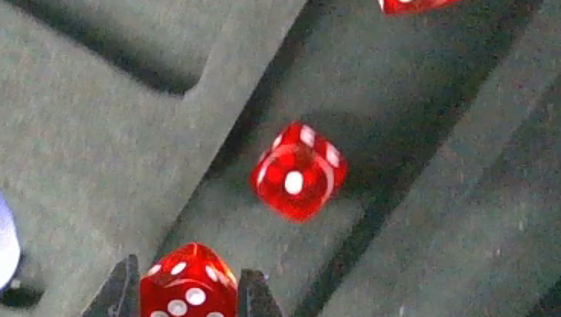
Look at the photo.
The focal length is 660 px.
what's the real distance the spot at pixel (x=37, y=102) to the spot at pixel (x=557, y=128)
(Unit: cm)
12.4 cm.
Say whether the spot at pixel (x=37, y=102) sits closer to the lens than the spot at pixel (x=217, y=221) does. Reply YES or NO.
YES.
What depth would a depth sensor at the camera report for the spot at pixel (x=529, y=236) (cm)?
17.3 cm.
